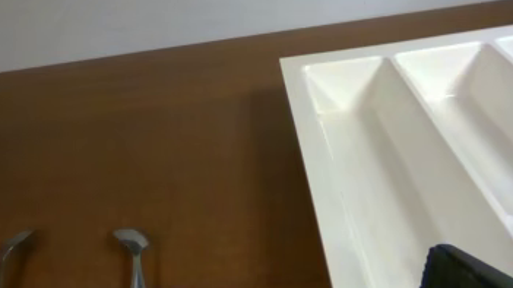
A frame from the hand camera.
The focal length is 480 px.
- Looking at the gripper, is the thin metal utensil at (130, 236) off to its left or its right?
= left
- How far forward is the thin metal utensil at (130, 236), measured from the fingertips along where the gripper points in cm?
= 18.9
